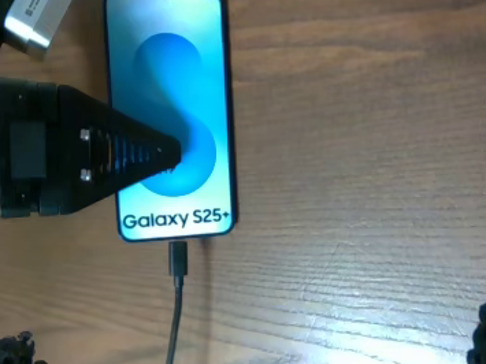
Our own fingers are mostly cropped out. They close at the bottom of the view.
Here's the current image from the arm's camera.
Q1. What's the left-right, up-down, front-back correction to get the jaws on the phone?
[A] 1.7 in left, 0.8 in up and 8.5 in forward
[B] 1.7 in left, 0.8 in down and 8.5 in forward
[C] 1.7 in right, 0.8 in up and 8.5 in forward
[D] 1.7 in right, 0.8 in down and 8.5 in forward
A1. A

